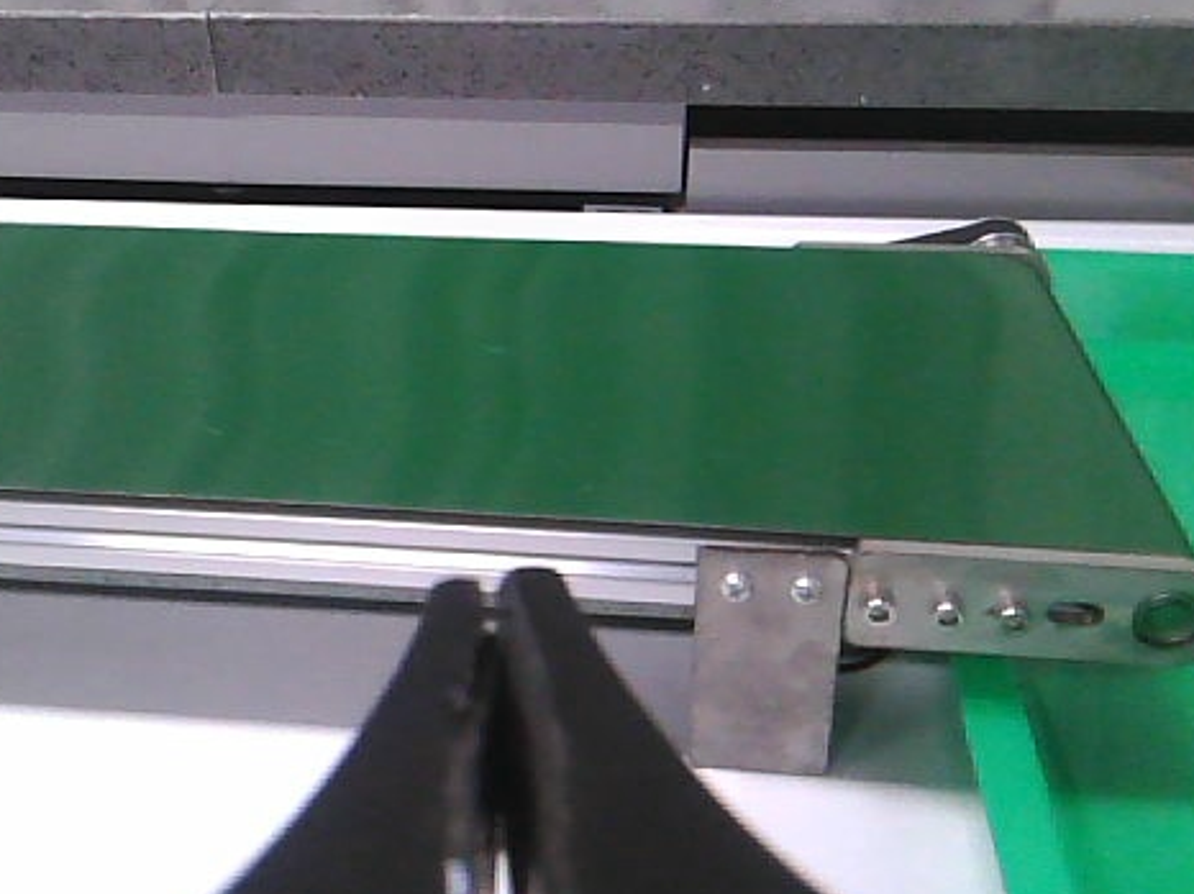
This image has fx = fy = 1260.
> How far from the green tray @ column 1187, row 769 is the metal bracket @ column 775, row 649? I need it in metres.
Estimated: 0.108 metres.
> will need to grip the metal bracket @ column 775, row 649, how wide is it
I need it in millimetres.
Best guess: 32 millimetres.
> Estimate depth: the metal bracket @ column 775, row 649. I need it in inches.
Around 11.6 inches.
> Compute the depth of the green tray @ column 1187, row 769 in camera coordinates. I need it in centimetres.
I'd say 30.8 centimetres.
